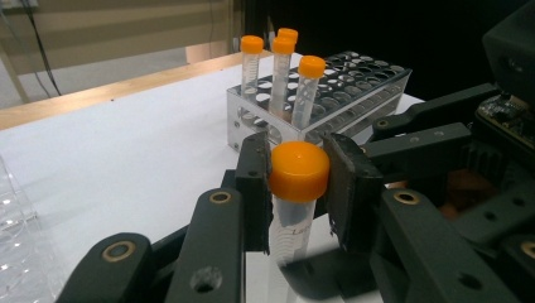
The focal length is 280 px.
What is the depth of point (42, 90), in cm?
128.5
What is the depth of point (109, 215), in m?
0.240
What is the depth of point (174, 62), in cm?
196.8
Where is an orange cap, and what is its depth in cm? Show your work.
Pixel: (299, 160)
Edge pixels: (272, 169), (328, 174)
Size in the image = √((328 - 272)² + (174 - 169)²) = 56 px
True size ≈ 1.9 cm
Distance from the camera = focal length × true size / size in the image = 280 × 1.9 / 56 = 9.5 cm
